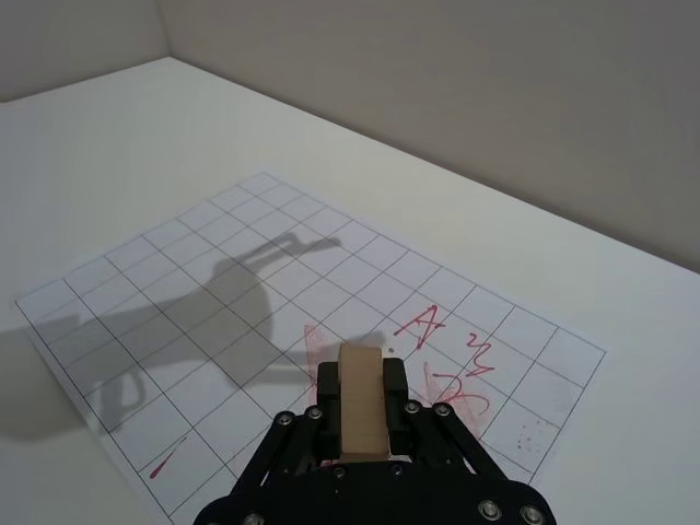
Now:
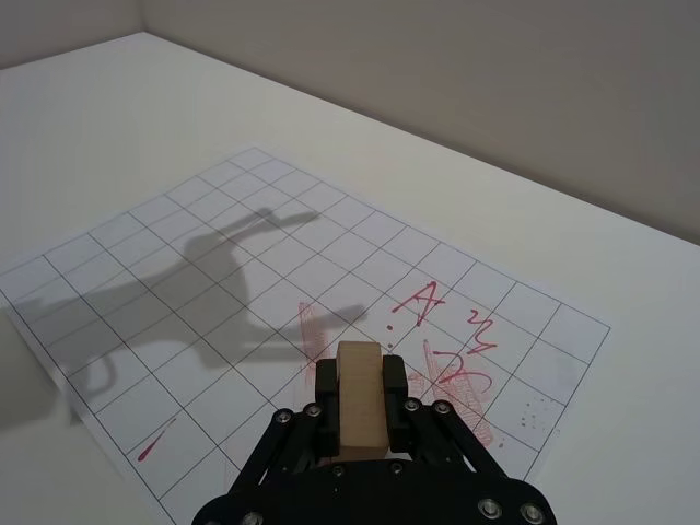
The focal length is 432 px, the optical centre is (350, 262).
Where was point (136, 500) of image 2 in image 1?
[147, 516]
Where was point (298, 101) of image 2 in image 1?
[305, 126]
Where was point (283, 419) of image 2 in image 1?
on the gripper
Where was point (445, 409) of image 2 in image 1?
on the gripper
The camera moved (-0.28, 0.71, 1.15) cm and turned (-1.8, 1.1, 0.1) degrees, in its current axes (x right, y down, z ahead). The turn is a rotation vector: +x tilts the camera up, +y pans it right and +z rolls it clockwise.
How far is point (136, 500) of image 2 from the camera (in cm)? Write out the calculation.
In image 1: (147, 516)
Lens distortion: small
With the camera's turn undone = (147, 516) rotated by (1.8, -1.1, -0.1) degrees = (141, 501)
Disparity in x = 141 - 136 = 5 px, too small to triangulate
Depth ~ 19.6 cm
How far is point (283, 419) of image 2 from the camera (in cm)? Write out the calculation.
In image 1: it moves with the camera, so can't triangulate
Depth ~ 14.5 cm
